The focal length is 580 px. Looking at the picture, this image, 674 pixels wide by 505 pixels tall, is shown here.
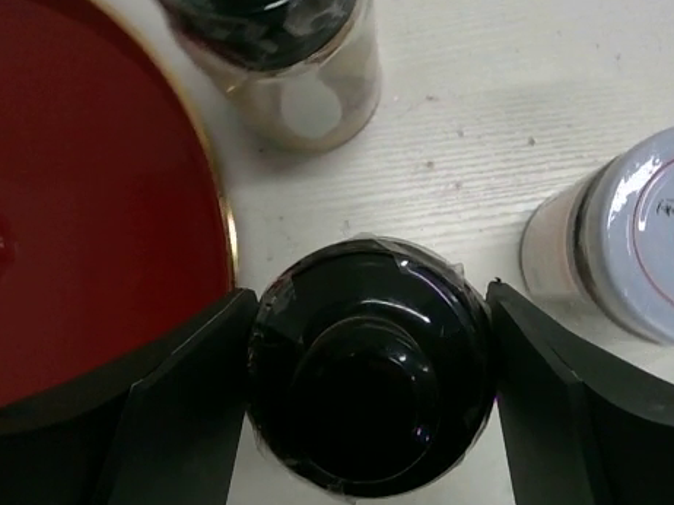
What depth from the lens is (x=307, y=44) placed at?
154mm

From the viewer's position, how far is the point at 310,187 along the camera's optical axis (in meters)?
0.247

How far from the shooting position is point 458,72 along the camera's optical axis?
24.5 centimetres

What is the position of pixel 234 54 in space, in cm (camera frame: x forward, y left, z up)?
(15.4, 2.7, 5.3)

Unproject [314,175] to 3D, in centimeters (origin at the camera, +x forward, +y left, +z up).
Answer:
(24.7, 0.9, 3.3)

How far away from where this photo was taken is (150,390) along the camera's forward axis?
89 millimetres

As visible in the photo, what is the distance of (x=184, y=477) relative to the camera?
0.336ft

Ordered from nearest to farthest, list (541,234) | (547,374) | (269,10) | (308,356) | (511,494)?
(547,374) → (308,356) → (269,10) → (541,234) → (511,494)

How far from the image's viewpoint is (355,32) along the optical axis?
0.169 meters

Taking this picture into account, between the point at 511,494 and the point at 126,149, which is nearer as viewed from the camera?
the point at 511,494

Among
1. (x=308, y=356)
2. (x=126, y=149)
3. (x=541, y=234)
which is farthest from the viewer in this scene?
(x=126, y=149)

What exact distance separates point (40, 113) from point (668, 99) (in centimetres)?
27.5

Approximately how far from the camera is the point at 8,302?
0.250 m

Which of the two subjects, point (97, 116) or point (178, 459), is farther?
point (97, 116)

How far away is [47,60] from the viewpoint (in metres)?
0.258

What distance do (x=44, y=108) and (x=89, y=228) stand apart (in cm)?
5.7

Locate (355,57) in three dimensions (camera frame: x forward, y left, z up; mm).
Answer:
(181, -6, 62)

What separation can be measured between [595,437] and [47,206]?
0.243 meters

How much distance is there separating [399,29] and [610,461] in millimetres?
222

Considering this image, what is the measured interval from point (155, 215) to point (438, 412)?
17.4 centimetres

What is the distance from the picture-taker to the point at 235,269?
0.220 m

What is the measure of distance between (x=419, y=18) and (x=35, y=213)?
0.608 ft

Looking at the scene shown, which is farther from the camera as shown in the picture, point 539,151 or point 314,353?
point 539,151
